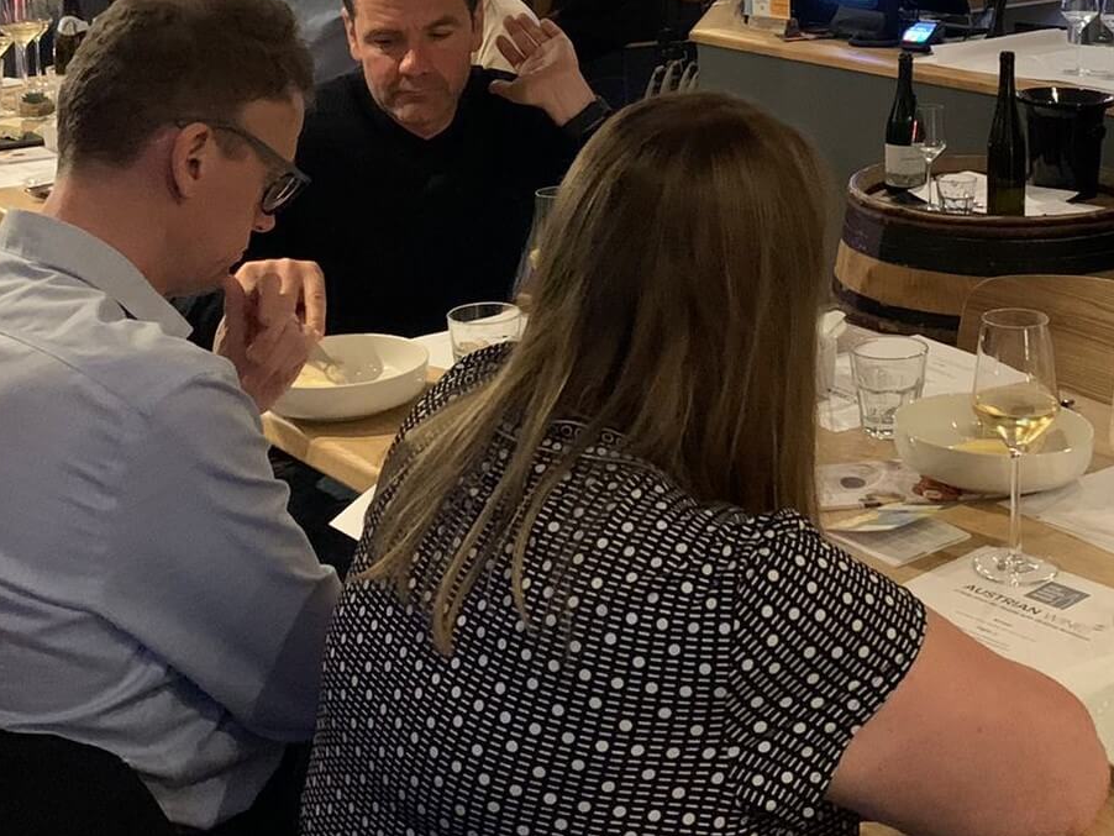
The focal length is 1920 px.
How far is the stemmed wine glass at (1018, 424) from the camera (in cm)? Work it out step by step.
Opposite edges: (1015, 309), (1015, 587)
Physical size ≈ 28.8 cm
Size in pixels = 587 - 309 = 278 px
Distance from the camera = focal length * physical size / size in pixels = 1920 * 28.8 / 278 = 198.9 cm
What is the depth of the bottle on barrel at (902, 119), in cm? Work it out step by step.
Opposite edges: (906, 49), (906, 190)
Physical size ≈ 30.0 cm
Size in pixels = 190 - 49 = 141 px
Distance from the camera = focal length * physical size / size in pixels = 1920 * 30.0 / 141 = 408.5 cm
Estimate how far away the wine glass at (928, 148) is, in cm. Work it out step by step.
Opposite edges: (936, 108), (915, 197)
Physical size ≈ 20.3 cm
Size in pixels = sqrt((936 - 915)^2 + (197 - 108)^2) = 91 px
Distance from the camera = focal length * physical size / size in pixels = 1920 * 20.3 / 91 = 428.3 cm
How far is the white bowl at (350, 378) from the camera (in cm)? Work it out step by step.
Opposite edges: (292, 382), (427, 381)
Physical size ≈ 18.0 cm
Size in pixels = sqrt((427 - 292)^2 + (382 - 381)^2) = 135 px
Distance from the camera = focal length * physical size / size in pixels = 1920 * 18.0 / 135 = 256.0 cm
